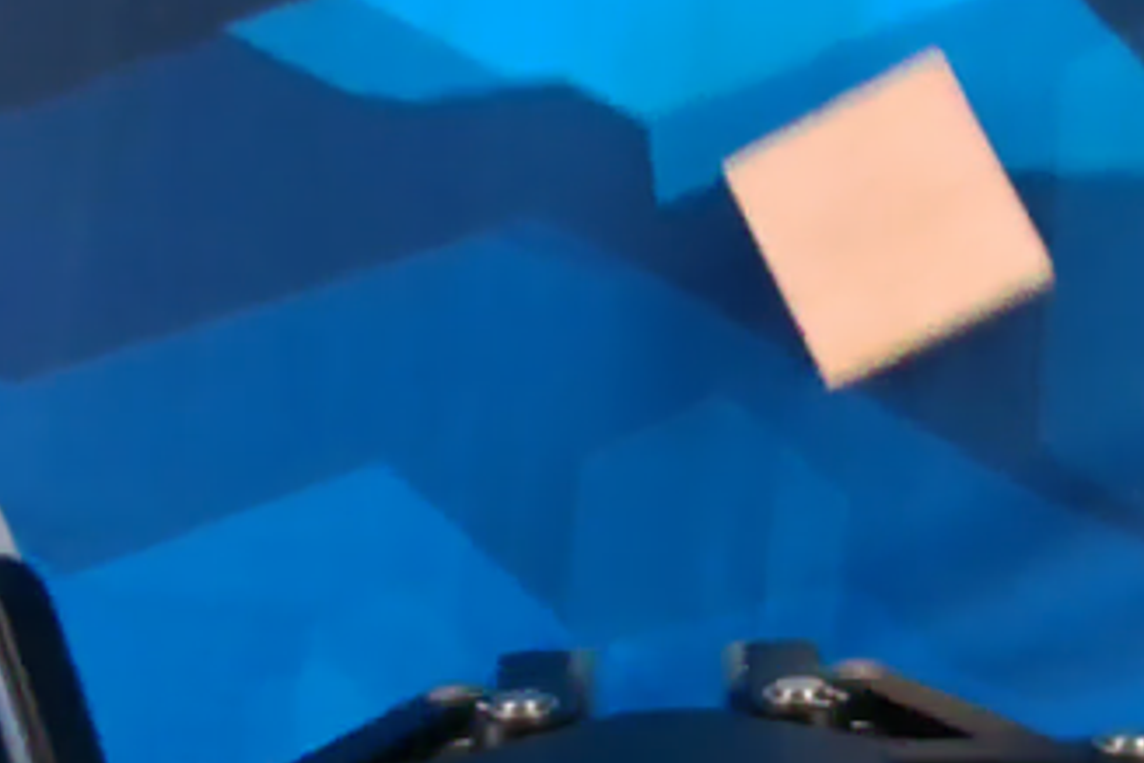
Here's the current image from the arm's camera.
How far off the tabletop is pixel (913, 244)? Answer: 5.6 cm.
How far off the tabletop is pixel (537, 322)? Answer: 0.0 cm.
